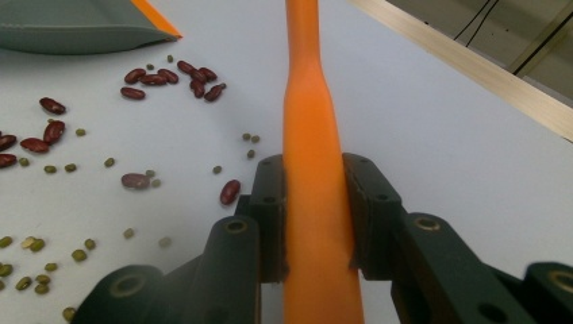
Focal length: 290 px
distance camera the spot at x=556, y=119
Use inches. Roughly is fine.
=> about 12 in
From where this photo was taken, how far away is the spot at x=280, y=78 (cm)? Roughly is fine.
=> about 23 cm
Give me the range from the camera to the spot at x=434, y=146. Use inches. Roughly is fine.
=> about 8 in
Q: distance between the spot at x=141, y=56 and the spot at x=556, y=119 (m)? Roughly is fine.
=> about 0.39 m
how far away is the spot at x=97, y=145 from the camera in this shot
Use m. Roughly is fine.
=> about 0.17 m
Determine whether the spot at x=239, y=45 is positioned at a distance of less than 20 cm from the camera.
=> nope
